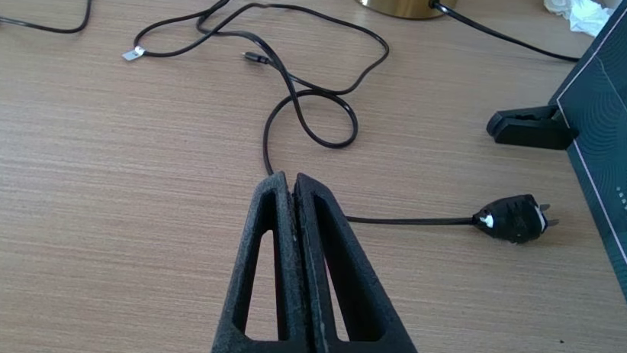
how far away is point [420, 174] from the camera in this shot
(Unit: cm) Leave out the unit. 37.1
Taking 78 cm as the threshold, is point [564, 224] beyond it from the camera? no
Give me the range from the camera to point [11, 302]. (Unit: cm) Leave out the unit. 25.1
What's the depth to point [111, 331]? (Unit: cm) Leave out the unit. 25.2
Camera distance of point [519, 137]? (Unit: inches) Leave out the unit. 15.9
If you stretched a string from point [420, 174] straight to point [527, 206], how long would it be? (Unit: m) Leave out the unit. 0.072
